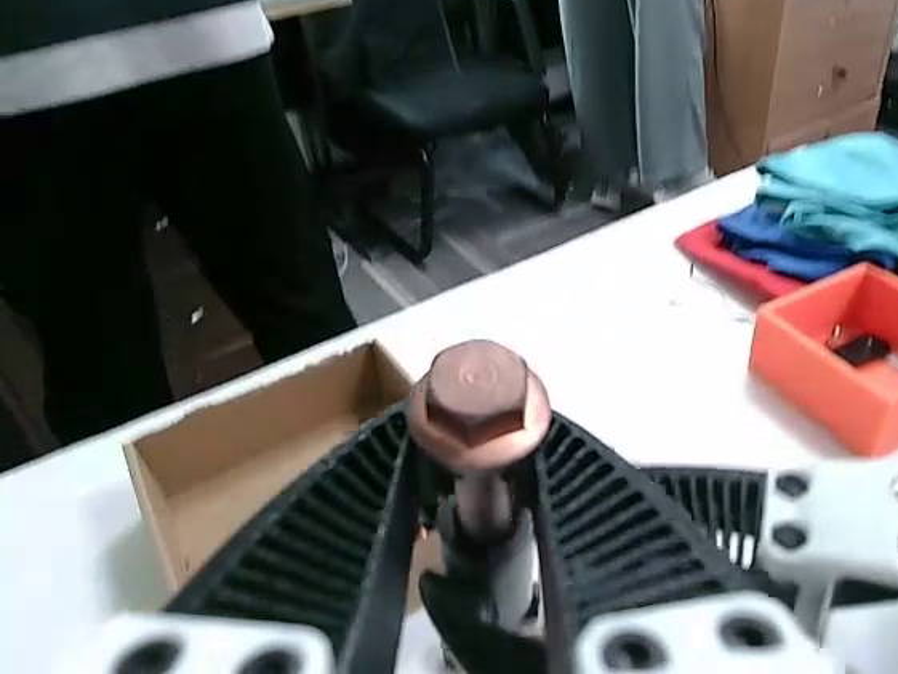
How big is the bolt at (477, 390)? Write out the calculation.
Actual size ≈ 1.7 cm
Edge pixels: (477, 341), (477, 444)
Size in pixels = 444 - 341 = 103 px
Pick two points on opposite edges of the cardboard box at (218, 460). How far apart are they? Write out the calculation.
Actual size ≈ 14.3 cm
Edge pixels: (146, 522), (346, 352)
Size in pixels = sqrt((346 - 146)^2 + (522 - 352)^2) = 262 px
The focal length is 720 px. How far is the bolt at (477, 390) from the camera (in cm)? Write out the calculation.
Depth = focal length * actual size / size in pixels = 720 * 1.7 / 103 = 11.9 cm
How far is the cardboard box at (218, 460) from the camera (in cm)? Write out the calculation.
Depth = focal length * actual size / size in pixels = 720 * 14.3 / 262 = 39.3 cm
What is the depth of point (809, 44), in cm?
168.9
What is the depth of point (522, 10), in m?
1.73
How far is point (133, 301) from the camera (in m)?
0.91
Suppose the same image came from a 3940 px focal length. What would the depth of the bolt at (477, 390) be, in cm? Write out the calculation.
Depth = focal length * actual size / size in pixels = 3940 * 1.7 / 103 = 65.0 cm
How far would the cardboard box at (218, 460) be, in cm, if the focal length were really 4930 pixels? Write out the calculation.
Depth = focal length * actual size / size in pixels = 4930 * 14.3 / 262 = 269.1 cm
